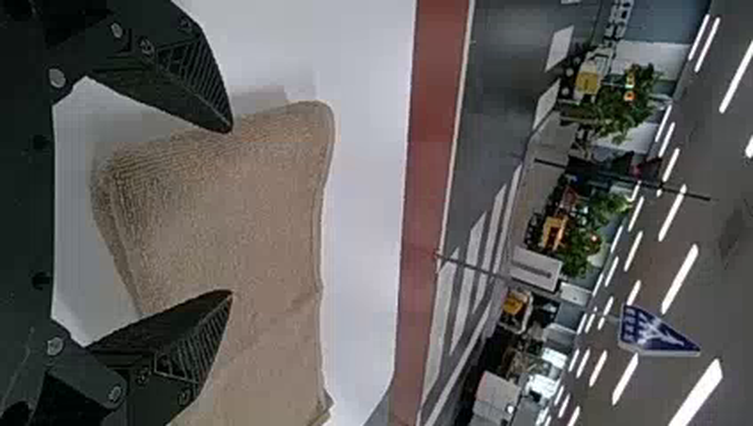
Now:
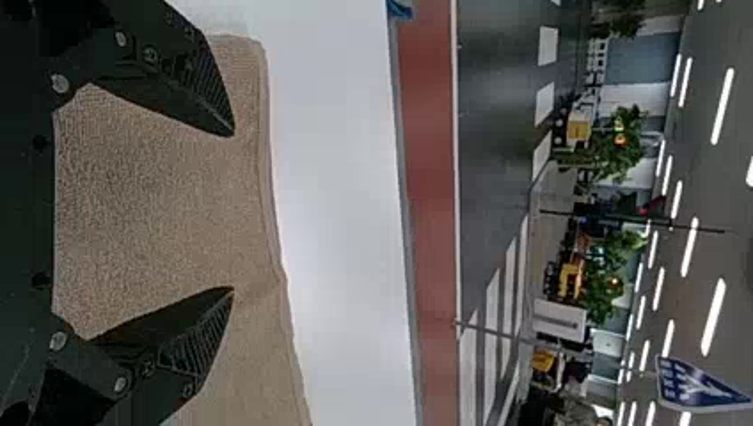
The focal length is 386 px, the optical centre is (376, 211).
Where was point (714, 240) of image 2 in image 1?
[698, 208]
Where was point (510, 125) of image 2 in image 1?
[521, 63]
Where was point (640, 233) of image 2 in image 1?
[626, 197]
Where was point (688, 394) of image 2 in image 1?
[645, 339]
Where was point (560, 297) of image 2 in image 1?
[539, 248]
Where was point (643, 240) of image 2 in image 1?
[628, 204]
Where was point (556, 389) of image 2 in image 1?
[520, 331]
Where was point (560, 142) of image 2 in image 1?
[567, 94]
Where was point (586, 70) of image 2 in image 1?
[608, 20]
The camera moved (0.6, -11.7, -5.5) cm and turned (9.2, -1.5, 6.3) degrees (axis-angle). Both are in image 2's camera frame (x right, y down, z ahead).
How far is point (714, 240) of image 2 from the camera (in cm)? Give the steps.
Match in image 1: (698, 208)
Lens distortion: small
Corrected for the turn = (698, 208) rotated by (-9.2, 1.5, -6.3) degrees = (718, 234)
Disparity in y = 234 - 240 = -6 px, too small to triangulate
Depth by eye ≈ 593.9 cm
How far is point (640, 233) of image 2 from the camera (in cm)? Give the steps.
Match in image 1: (626, 197)
Lens distortion: small
Corrected for the turn = (626, 197) rotated by (-9.2, 1.5, -6.3) degrees = (641, 231)
Disparity in y = 231 - 233 = -2 px, too small to triangulate
Depth by eye ≈ 1221.8 cm
